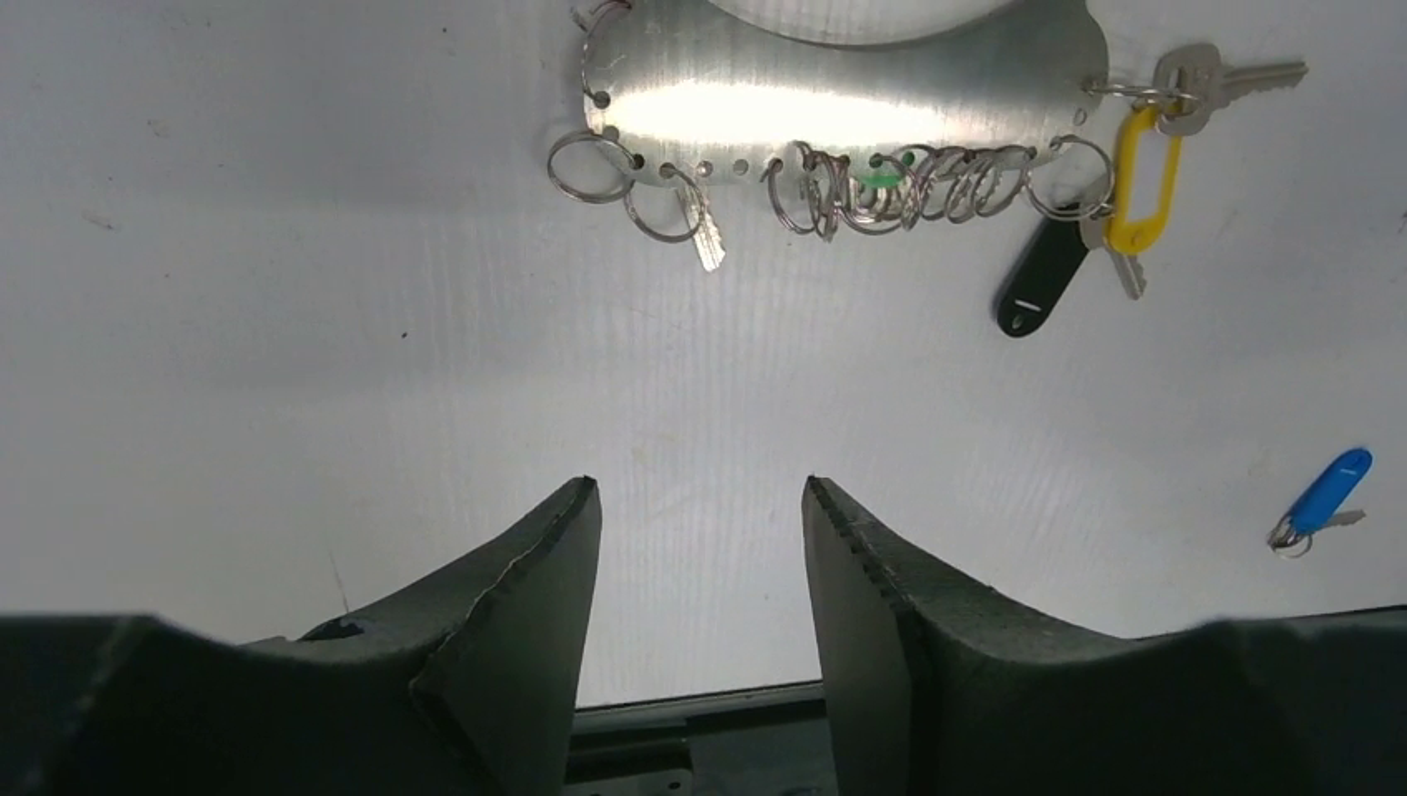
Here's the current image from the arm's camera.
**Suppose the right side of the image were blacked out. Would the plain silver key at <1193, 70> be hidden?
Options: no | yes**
yes

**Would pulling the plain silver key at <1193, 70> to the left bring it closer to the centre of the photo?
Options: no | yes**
yes

